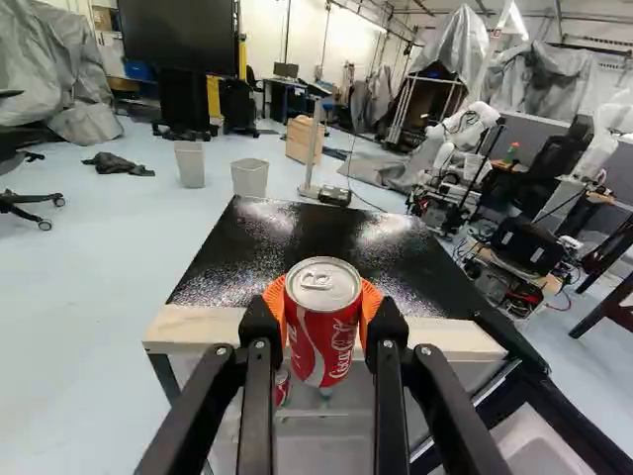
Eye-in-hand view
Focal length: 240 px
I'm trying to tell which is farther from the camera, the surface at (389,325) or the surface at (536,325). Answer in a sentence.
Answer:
Between the surface at (536,325) and the surface at (389,325), the one that lies farther from the camera is the surface at (536,325).
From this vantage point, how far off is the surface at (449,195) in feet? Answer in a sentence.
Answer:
Looking through the camera, the surface at (449,195) is about 7.0 ft away.
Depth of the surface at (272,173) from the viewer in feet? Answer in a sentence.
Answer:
The range from the camera to the surface at (272,173) is 10.4 ft.
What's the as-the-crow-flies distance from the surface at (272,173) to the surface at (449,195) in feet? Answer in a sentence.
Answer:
Measured point to point, the surface at (272,173) and the surface at (449,195) are 7.1 ft apart.
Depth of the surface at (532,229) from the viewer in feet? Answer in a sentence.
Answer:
Looking through the camera, the surface at (532,229) is about 4.2 ft away.
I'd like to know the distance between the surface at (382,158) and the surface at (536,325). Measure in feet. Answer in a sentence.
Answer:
The segment joining the surface at (382,158) and the surface at (536,325) has a length of 11.4 ft.
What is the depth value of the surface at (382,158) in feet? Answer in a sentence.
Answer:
Looking through the camera, the surface at (382,158) is about 14.0 ft away.
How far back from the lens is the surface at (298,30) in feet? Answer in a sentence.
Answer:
Seen from the camera, the surface at (298,30) lies at a depth of 20.5 ft.
